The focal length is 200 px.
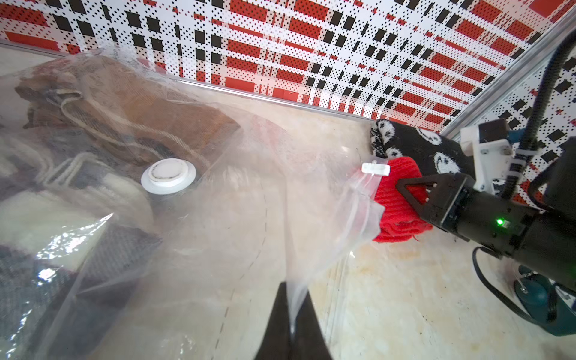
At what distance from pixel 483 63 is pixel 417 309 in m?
0.604

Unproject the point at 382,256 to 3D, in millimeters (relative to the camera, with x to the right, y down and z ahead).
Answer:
(148, 117, 322)

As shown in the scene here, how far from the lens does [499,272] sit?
38.7cm

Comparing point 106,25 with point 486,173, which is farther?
point 106,25

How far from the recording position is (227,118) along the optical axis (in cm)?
37.9

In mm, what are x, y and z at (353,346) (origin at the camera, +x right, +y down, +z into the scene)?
(75, 187, 238)

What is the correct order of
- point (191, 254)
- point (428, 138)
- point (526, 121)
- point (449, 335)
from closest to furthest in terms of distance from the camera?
point (191, 254) < point (449, 335) < point (428, 138) < point (526, 121)

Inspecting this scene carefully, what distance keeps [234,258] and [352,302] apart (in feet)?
0.541

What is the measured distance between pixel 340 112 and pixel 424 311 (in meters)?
0.455

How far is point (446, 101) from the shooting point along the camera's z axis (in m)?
0.601

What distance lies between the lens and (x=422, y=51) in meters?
0.485

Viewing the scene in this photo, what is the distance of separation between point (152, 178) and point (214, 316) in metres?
0.168

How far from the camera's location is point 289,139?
411 millimetres

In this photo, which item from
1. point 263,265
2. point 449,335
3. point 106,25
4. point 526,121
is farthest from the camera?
point 526,121

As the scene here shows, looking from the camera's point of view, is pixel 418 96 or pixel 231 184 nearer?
pixel 231 184

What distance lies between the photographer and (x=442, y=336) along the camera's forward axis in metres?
0.279

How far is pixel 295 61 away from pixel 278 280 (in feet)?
1.422

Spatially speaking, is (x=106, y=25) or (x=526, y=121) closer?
(x=106, y=25)

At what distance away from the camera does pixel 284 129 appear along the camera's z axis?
0.424 m

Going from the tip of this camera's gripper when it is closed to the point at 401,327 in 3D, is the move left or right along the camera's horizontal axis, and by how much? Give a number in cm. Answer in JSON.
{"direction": "right", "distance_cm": 15.0}

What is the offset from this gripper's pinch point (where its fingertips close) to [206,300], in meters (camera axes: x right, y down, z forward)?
(-0.090, 0.073, 0.123)

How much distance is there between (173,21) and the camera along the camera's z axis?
14.95 inches

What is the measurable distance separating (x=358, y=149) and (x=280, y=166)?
0.215 meters

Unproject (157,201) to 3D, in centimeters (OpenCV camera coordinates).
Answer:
(-16.4, 2.7, 25.0)

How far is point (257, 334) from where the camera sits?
21.6cm

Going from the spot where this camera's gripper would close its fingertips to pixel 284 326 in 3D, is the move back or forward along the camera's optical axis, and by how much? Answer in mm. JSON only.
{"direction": "back", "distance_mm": 28}

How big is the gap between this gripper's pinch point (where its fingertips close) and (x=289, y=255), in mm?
186
